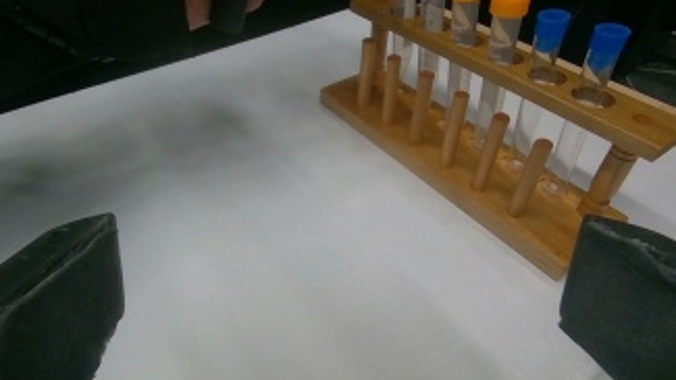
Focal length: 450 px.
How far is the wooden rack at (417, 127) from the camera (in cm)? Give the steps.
Physical size ≈ 23.0 cm
Opposite edges: (352, 2), (612, 194)
Size in pixels = √((612 − 352)² + (194 − 2)²) = 323 px
Distance from the camera = focal length × physical size ÷ size in pixels = 450 × 23.0 ÷ 323 = 32.0 cm
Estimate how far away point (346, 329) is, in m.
0.251
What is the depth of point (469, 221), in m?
0.306
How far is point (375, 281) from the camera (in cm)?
27.3
